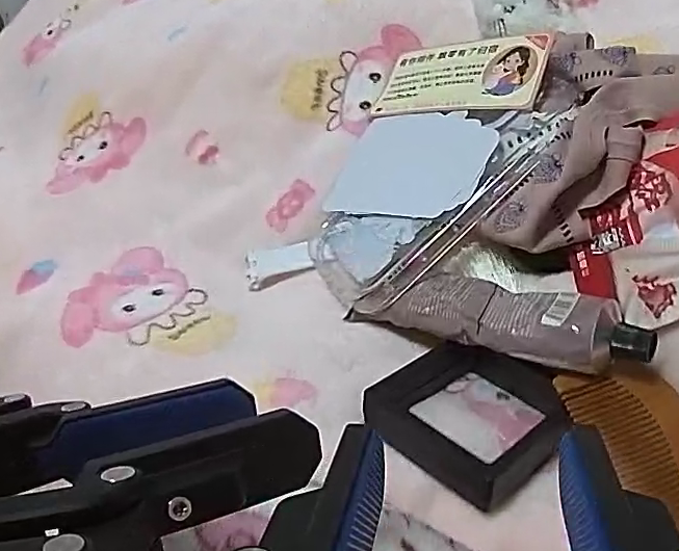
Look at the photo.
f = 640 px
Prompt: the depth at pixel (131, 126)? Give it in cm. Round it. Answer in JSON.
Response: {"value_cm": 43}

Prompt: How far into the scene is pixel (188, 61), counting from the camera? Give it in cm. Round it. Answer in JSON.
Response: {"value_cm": 43}

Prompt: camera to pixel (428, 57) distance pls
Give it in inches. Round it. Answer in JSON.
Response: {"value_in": 14}

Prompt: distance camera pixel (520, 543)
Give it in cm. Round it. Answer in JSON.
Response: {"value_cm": 21}

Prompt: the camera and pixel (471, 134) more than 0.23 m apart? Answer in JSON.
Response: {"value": true}

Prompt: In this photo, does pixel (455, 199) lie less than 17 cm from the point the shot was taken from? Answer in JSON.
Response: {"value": false}

